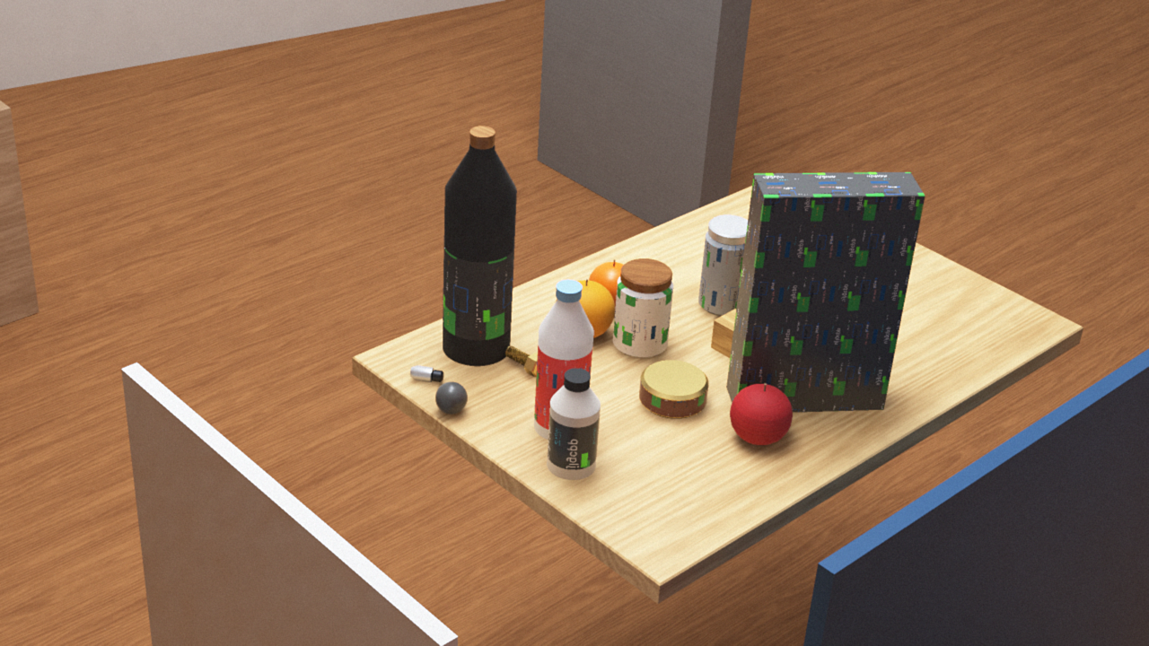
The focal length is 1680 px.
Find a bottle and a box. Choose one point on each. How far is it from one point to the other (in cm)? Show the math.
Bottle: pixel (574, 427), depth ≈ 191.9 cm
Box: pixel (824, 286), depth ≈ 199.9 cm
Difference in the image plane ≈ 33.9 cm
Depth difference = 199.9 - 191.9 = 8.0 cm
Straight-line distance = √(difference in the image plane² + depth difference²) = √(33.9² + 8.0²) = 34.8 cm
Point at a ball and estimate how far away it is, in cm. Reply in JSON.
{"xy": [451, 397], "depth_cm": 203.0}
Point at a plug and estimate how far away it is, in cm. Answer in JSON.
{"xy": [426, 374], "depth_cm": 209.8}
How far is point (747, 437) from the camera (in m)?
2.012
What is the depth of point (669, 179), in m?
3.727
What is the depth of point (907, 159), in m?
4.177
